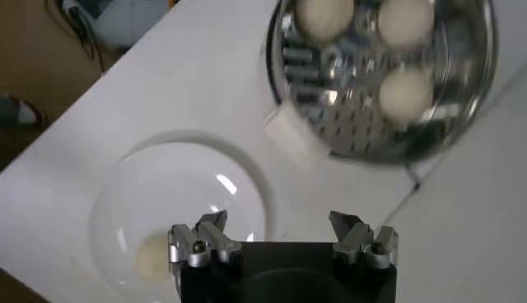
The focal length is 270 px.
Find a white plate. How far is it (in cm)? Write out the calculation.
Position in the image: (178, 181)
Opposite edges: (98, 268), (239, 166)
Apparent span = sqrt((239 - 98)^2 + (268 - 166)^2) = 174 px
Actual span ≈ 31.5 cm
Depth = focal length * actual span / apparent span = 270 * 31.5 / 174 = 48.9 cm
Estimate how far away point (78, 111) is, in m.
0.457
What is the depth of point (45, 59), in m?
1.049
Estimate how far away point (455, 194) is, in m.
0.527
